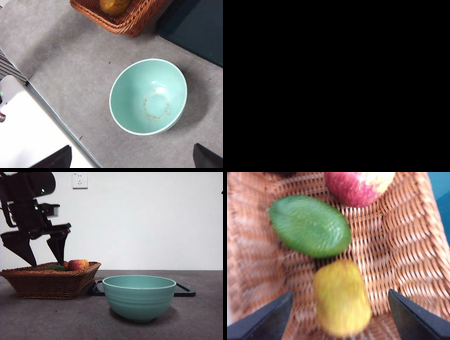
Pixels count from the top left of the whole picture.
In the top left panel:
### Work out how far the gripper fingertips are from the yellowish fruit @ column 115, row 1. I need it in inches. Answer in a sentence.
The gap between the jaw tips and the yellowish fruit @ column 115, row 1 is about 14.6 inches.

### Need the left-right offset of the bowl @ column 147, row 97 wrt the fingertips. I need it in inches. Answer in a sentence.
Relative to the jaws, the side-to-side position of the bowl @ column 147, row 97 is 1.0 inches right.

### How much farther forward along the gripper's axis is the bowl @ column 147, row 97 than the fingertips? I need it in inches. Answer in a sentence.
Moving straight along its axis, the tool tip reaches the level of the bowl @ column 147, row 97 after 9.2 inches.

